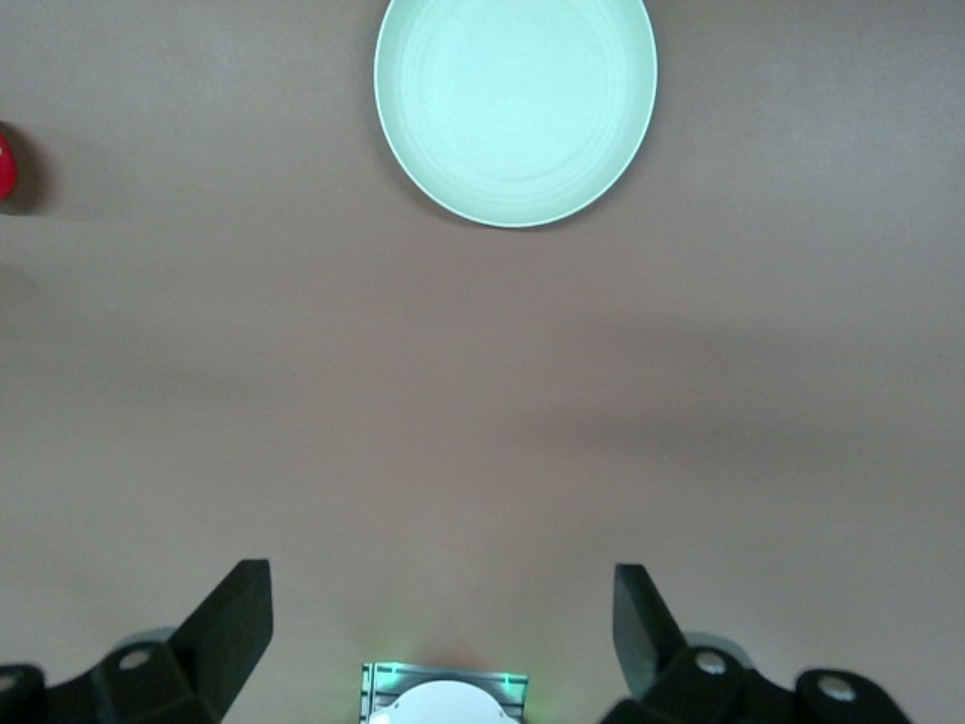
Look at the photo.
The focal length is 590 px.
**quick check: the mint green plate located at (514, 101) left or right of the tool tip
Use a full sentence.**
The lateral correction needed for the mint green plate located at (514, 101) is to the right.

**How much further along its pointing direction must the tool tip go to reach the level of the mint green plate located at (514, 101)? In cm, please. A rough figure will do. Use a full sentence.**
Only counting the approach direction, the mint green plate located at (514, 101) is forward of the fingertip plane by 35 centimeters.

